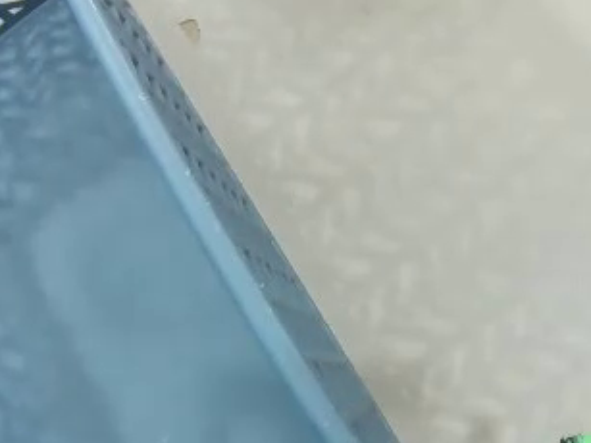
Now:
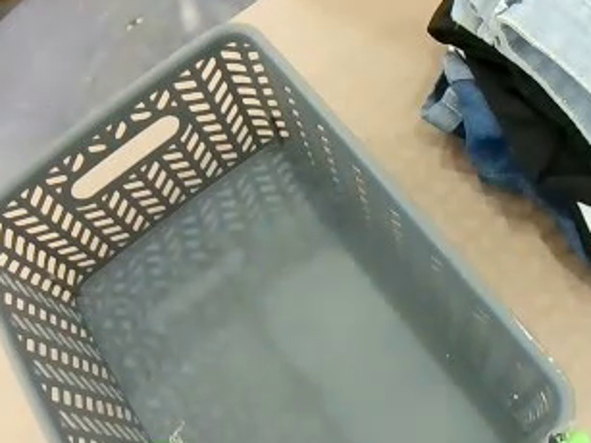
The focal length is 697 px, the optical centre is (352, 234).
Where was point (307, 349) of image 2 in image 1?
[89, 324]
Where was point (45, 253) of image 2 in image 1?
out of view
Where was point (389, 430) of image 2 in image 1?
out of view
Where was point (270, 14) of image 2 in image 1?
out of view
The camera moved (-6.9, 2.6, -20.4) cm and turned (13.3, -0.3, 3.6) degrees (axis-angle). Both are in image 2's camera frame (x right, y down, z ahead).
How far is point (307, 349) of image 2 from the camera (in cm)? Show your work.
Same point in image 1: (89, 324)
Lens distortion: too large to triangulate
Depth: about 45.2 cm
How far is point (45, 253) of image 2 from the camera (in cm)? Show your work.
Same point in image 1: out of view, so can't triangulate
Depth: about 44.9 cm
